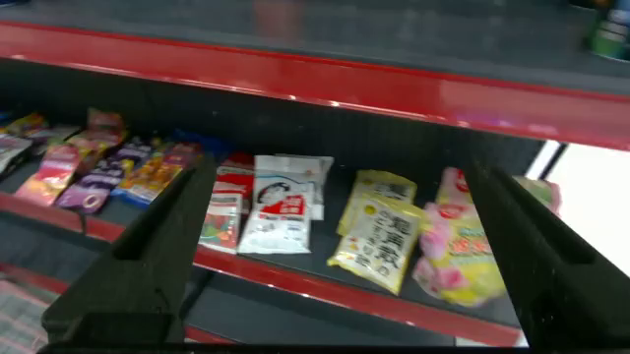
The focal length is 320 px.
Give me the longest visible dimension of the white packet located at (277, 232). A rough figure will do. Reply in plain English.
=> At full length, the white packet located at (277, 232) measures close to 8 in.
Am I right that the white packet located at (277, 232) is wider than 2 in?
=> Yes
